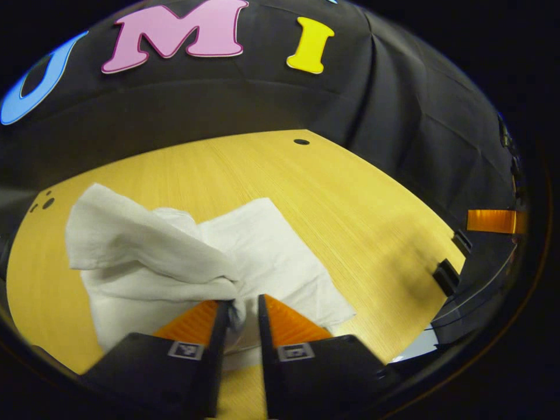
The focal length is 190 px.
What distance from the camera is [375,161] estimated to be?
2.036ft

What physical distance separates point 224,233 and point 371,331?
0.245 m

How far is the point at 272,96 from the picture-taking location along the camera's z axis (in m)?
0.499

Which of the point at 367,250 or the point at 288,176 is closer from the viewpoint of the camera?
the point at 367,250

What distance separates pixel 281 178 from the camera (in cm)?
38.4

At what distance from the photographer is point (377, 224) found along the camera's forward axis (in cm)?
30.2

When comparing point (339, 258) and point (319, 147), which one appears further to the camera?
point (319, 147)

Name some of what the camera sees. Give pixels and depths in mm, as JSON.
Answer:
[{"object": "white trousers", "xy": [199, 262], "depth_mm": 150}, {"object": "wooden table", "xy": [339, 198], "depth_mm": 344}]

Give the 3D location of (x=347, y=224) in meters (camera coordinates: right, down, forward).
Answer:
(0.112, 0.026, 0.293)

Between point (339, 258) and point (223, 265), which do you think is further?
point (339, 258)

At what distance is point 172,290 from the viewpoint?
0.134 metres

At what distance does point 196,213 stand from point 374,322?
1.038 ft

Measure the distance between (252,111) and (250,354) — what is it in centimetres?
64.7

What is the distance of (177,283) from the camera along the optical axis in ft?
0.455

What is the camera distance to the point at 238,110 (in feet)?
1.599

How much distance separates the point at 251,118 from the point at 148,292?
59.2 cm

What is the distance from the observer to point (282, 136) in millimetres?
588

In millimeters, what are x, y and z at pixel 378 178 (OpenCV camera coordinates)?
(267, -93, 444)
